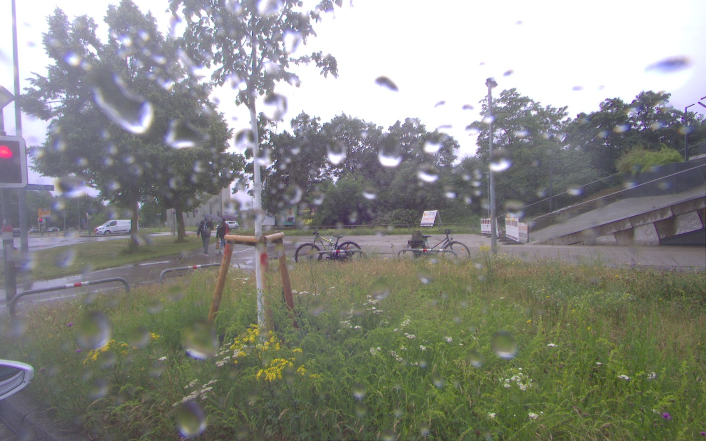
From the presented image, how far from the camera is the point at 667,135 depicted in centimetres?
3784

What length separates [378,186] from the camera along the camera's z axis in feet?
175

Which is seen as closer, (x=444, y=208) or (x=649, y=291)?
(x=649, y=291)

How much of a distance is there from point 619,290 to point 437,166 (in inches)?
1595

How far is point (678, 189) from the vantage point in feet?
47.5

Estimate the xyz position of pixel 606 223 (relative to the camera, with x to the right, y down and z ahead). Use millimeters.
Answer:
(9707, -135, 13822)

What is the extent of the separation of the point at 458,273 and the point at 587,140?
41678 millimetres

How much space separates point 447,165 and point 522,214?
1074 centimetres

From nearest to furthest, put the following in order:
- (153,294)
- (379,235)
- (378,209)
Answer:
(153,294) → (379,235) → (378,209)

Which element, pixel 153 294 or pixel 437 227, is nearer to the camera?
pixel 153 294

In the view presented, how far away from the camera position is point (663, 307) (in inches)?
179

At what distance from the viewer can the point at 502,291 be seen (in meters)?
5.55

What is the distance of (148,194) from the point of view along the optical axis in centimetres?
2294

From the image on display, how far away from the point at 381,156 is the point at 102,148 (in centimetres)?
3835

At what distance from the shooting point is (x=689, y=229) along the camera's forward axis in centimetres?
1234

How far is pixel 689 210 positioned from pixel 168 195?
28745mm

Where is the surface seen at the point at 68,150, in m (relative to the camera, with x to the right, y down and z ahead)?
(-11.28, -2.93, 14.29)

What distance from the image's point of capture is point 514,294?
559 cm

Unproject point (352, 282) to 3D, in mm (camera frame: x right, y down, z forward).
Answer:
(-14, 940, 6371)

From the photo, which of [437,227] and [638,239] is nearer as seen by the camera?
[638,239]

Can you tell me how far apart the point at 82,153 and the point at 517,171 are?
37528mm

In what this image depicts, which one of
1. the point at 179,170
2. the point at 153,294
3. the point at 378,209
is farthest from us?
the point at 378,209

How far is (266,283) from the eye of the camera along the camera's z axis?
6.53 m
